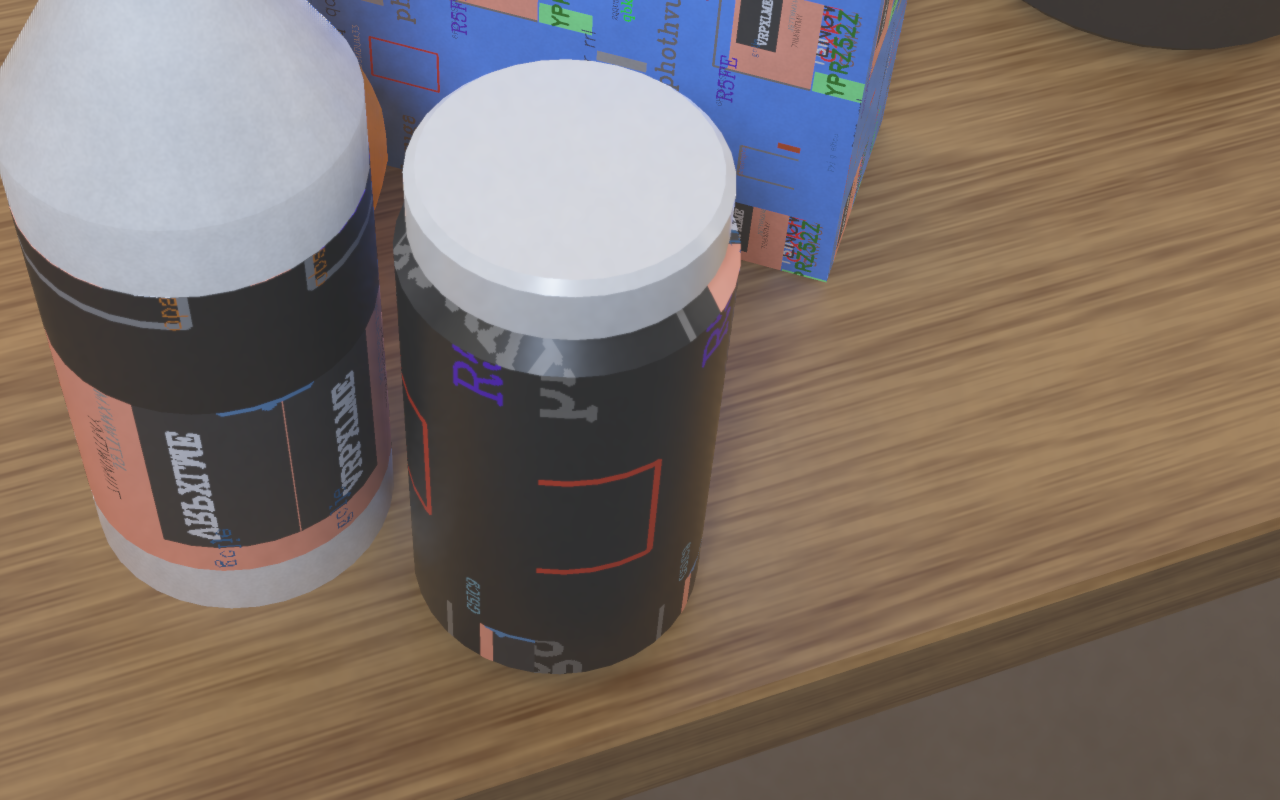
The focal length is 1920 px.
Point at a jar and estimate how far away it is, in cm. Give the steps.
Position in the image: (563, 357)
Opposite edges: (402, 377), (727, 355)
Size in the image = sqrt((727 - 402)^2 + (377 - 355)^2) = 326 px
True size: about 6.1 cm
Depth = focal length * true size / size in the image = 1920 * 6.1 / 326 = 35.9 cm
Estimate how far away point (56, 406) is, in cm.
45.4
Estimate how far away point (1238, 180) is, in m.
0.524
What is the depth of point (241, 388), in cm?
36.5
